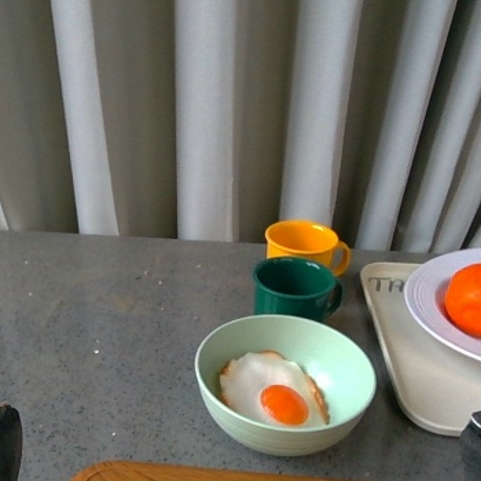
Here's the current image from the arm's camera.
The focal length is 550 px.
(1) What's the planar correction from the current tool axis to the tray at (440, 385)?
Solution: 210 mm right / 223 mm down
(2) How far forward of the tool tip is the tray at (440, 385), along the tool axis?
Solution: 298 mm
